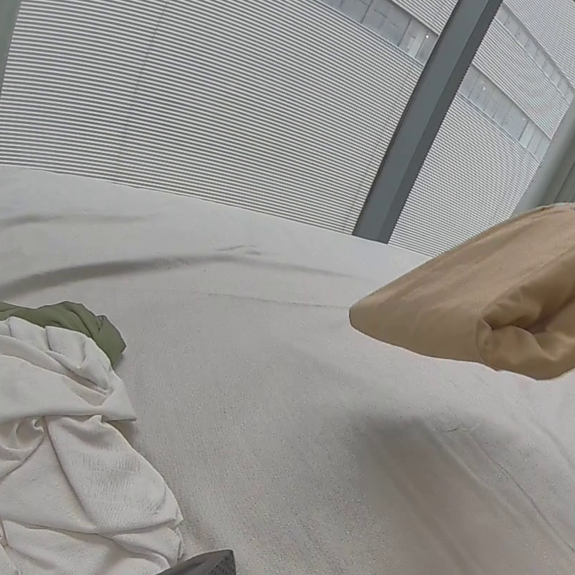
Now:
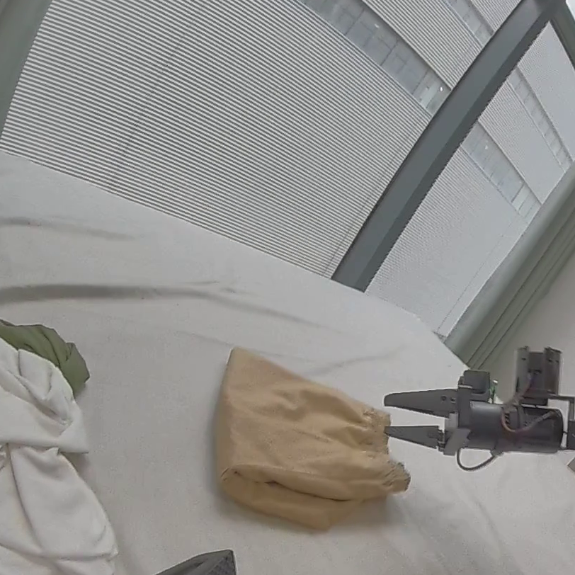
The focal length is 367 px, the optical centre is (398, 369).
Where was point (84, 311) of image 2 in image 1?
[110, 287]
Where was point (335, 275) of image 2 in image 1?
[355, 232]
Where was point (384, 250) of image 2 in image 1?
[402, 197]
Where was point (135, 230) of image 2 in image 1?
[148, 211]
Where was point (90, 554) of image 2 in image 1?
[152, 524]
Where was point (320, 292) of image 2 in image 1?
[346, 247]
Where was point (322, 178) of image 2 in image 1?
[327, 133]
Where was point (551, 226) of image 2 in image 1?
[569, 152]
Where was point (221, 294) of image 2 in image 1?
[247, 256]
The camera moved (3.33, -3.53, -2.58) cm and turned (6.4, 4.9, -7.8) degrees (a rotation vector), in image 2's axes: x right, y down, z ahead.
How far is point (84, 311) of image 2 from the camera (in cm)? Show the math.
In image 1: (110, 287)
Lens distortion: too large to triangulate
Depth ≈ 38.9 cm
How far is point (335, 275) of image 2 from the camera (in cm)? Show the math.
In image 1: (355, 232)
Lens distortion: too large to triangulate
Depth ≈ 155.4 cm
